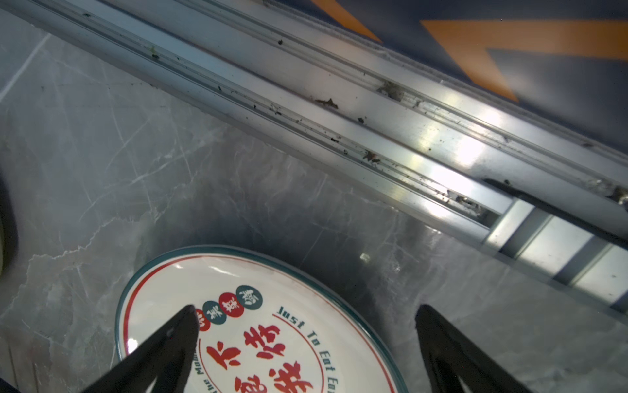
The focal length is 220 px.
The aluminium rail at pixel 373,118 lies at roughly 11 centimetres from the camera.
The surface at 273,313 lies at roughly 13 centimetres from the camera.
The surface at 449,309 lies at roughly 12 centimetres from the camera.
